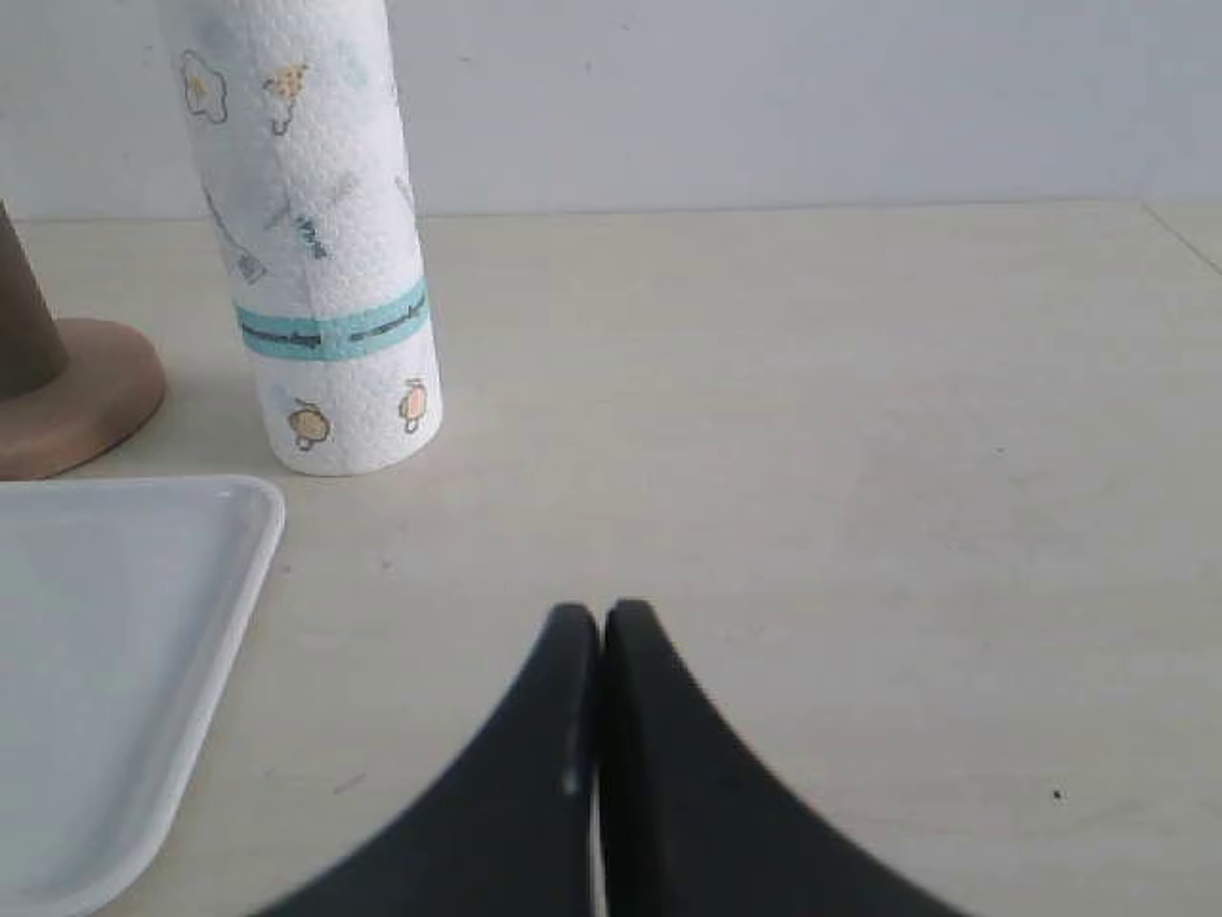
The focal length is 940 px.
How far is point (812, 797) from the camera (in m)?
0.29
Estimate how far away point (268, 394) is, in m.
0.41
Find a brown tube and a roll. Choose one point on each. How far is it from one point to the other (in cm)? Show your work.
Brown tube: at (31, 348), depth: about 45.7 cm
Roll: at (287, 81), depth: about 33.4 cm
Difference in the image plane: about 18.5 cm
Depth difference = 45.7 - 33.4 = 12.3 cm
Total distance = sqrt(difference in the image plane^2 + depth difference^2) = sqrt(18.5^2 + 12.3^2) = 22.2 cm
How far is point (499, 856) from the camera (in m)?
0.07
